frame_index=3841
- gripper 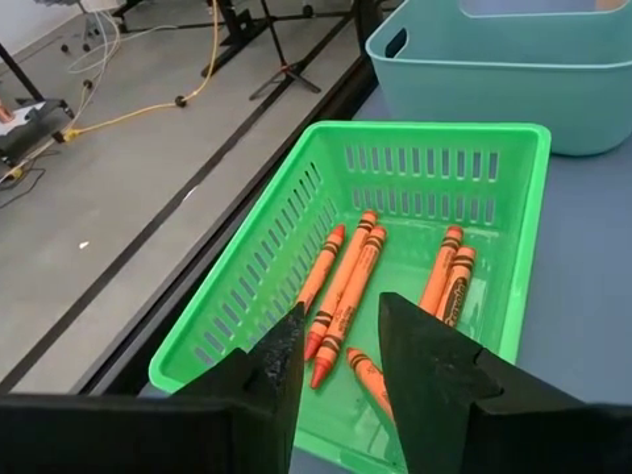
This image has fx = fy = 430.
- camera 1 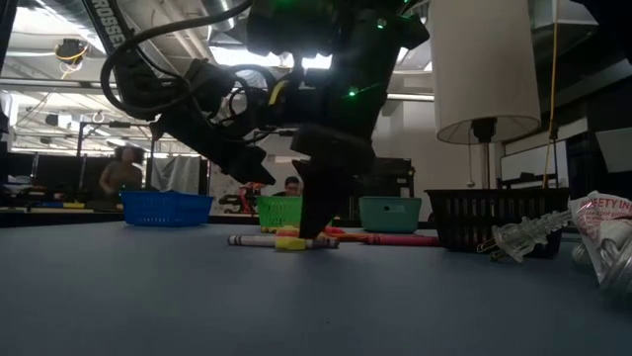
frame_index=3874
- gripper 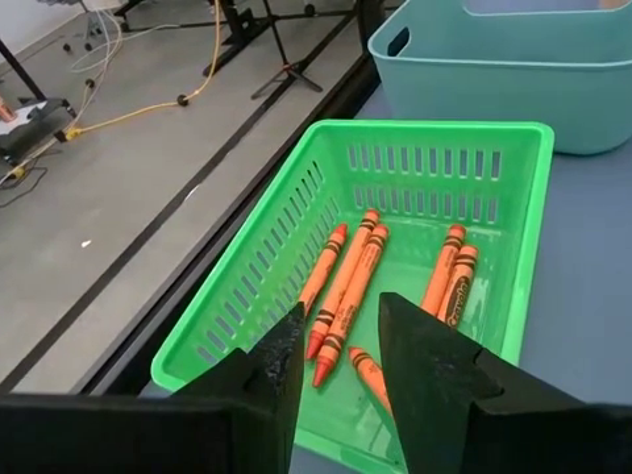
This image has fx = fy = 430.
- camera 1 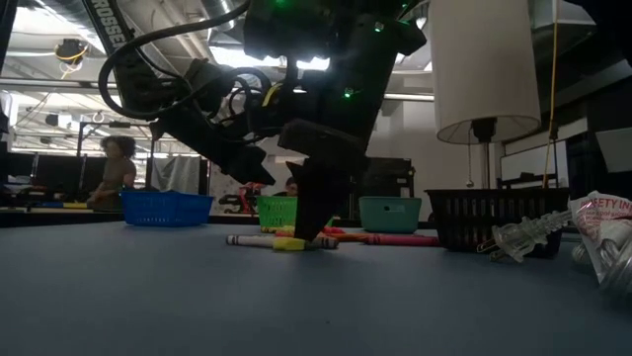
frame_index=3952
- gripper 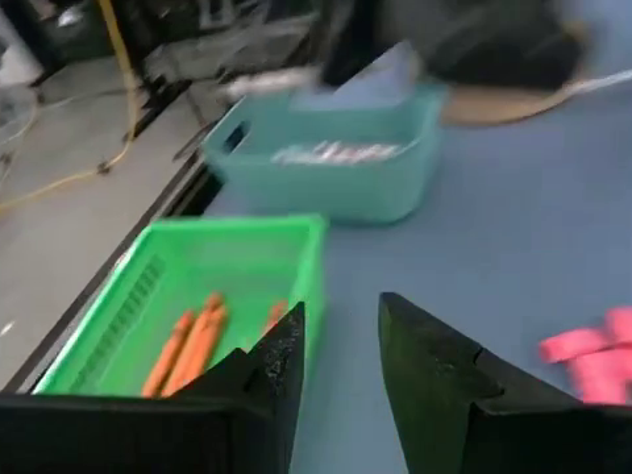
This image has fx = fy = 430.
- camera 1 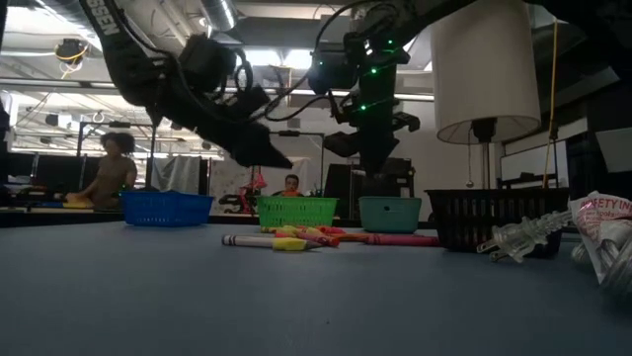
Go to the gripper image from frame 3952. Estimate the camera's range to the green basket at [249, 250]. 9 in
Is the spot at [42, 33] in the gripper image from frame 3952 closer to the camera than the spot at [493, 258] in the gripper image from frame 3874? no
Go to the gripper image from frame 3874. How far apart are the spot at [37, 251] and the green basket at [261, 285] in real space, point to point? 75 in
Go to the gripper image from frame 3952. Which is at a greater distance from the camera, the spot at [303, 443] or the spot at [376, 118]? the spot at [376, 118]
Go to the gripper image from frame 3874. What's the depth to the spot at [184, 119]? 86 in
